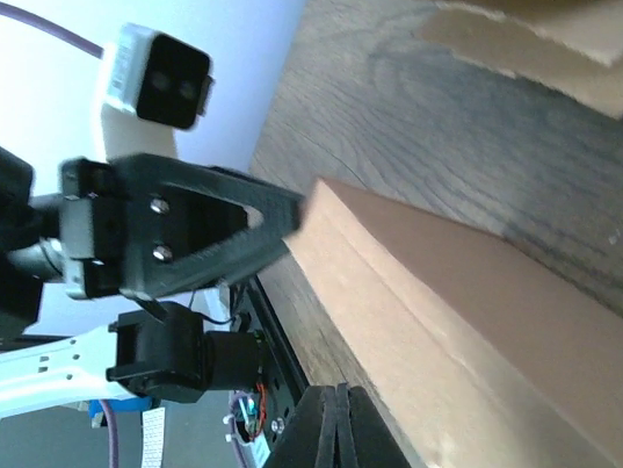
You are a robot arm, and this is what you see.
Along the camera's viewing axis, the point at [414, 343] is 0.12 m out.
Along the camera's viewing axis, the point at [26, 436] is 3.04 m out.
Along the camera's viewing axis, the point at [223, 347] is 0.46 m out.
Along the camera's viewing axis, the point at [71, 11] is 0.55 m out.
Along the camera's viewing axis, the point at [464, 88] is 0.31 m out.
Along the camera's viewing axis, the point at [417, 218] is 0.20 m out.
